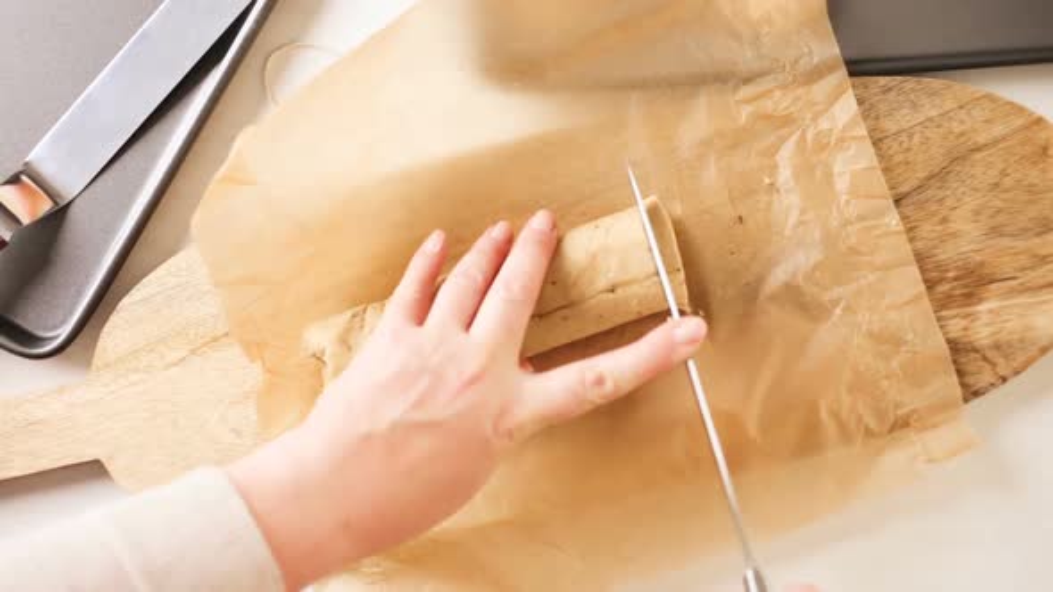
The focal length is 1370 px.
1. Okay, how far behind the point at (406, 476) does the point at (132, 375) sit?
83 millimeters
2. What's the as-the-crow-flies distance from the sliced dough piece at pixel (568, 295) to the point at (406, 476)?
106 millimeters
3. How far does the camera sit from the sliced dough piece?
587 millimeters
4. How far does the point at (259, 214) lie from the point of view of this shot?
602 millimeters
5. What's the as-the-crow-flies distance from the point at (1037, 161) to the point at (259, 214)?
342 millimeters
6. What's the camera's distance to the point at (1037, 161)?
597 millimeters
